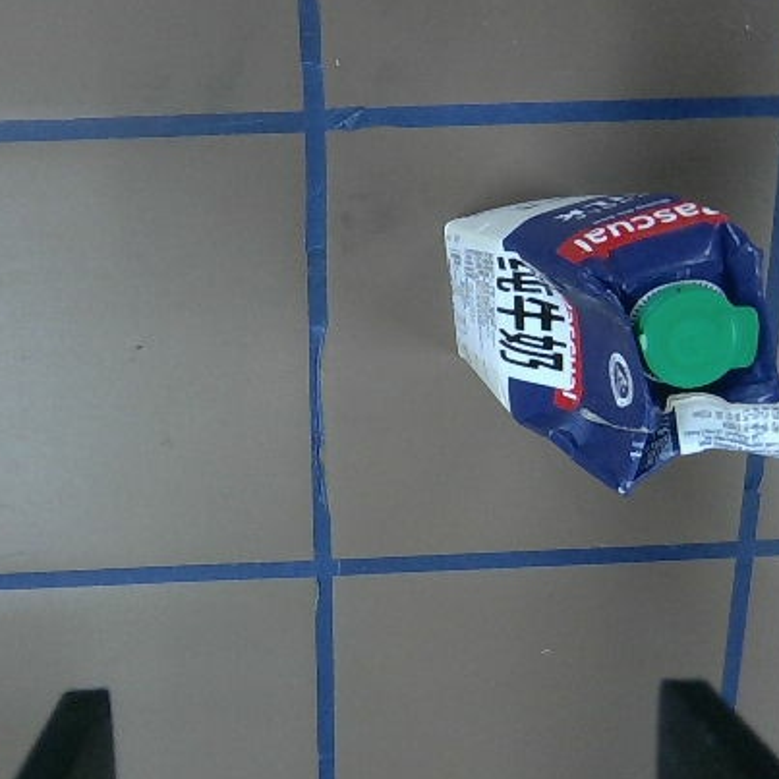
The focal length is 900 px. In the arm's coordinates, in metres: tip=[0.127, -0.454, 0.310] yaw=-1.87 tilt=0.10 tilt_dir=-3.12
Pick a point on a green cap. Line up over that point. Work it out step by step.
Green cap: pixel (698, 337)
Spot straight below the gripper: (318, 369)
Gap right in the picture ~ 0.111 m
Gap up in the picture ~ 0.045 m
Picture right, in the arm's axes = (cos(yaw), sin(yaw)) = (cos(-1.87), sin(-1.87)) = (-0.295, -0.956)
Picture up, in the arm's axes = (-sin(yaw), cos(yaw)) = (0.956, -0.295)
Move = gap right * picture right + gap up * picture up = 0.111 * (-0.295, -0.956) + 0.045 * (0.956, -0.295) = (0.010, -0.119) m
New position = tip + move = (0.127, -0.454) + (0.010, -0.119) = (0.137, -0.573) m
Distance to move = sqrt(0.010**2 + (-0.119)**2) = 0.119 m
Lined up before the move (within 0.02 m)? 0.119 >= 0.02, so no
